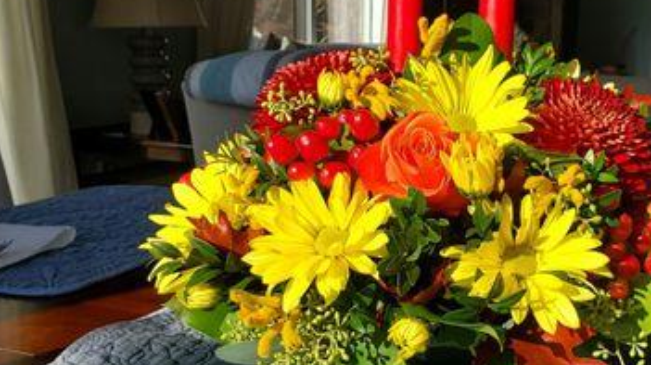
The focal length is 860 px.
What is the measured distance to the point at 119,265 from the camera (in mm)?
939

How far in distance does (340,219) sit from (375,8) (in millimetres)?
4878

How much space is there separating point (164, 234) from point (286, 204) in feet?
0.40

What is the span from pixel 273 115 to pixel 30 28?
273cm

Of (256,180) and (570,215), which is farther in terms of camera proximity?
(256,180)

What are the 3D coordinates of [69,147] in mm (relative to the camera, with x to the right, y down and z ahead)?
(-927, -126, 3219)

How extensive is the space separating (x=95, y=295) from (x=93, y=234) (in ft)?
0.68

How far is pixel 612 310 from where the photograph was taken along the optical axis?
19.7 inches

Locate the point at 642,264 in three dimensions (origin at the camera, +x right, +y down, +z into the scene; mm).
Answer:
(198, 51, 520)

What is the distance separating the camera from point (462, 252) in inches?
18.2

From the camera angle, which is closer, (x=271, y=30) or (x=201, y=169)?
(x=201, y=169)

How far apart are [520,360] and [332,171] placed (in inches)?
6.3

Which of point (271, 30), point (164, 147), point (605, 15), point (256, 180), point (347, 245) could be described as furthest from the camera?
point (605, 15)

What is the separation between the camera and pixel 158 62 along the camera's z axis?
136 inches

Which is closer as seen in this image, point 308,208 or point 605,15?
point 308,208

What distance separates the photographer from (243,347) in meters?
0.55

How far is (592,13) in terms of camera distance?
623cm

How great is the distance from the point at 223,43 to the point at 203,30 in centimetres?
13

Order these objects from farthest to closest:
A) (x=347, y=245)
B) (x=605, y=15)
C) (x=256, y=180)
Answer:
(x=605, y=15)
(x=256, y=180)
(x=347, y=245)

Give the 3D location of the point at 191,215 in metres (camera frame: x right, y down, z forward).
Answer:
(-0.09, 0.02, 0.56)

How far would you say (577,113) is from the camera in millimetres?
523

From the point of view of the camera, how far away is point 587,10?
6.24 metres

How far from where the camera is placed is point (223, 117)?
2.32 meters
